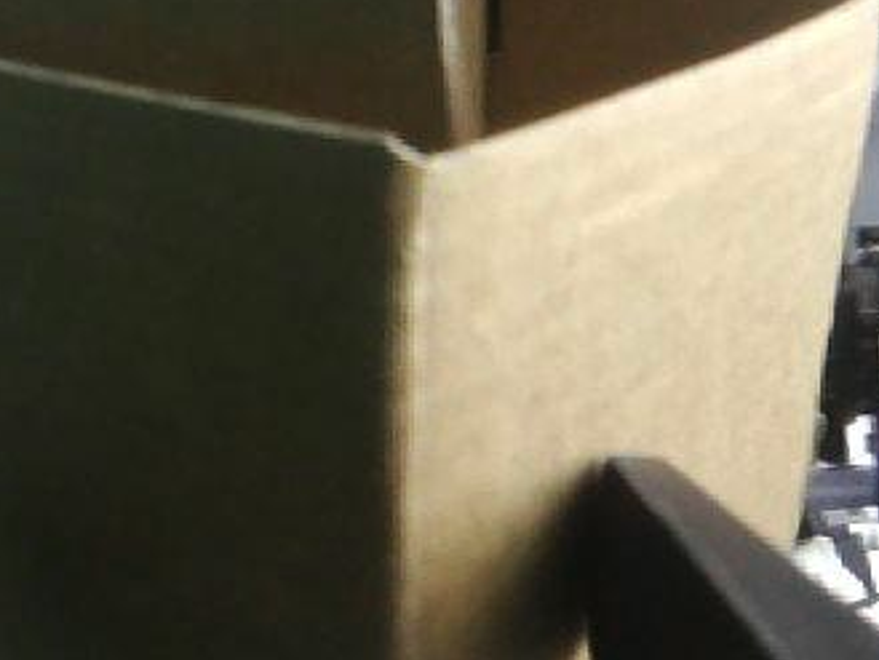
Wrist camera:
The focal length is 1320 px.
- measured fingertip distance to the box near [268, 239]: 4.0 cm
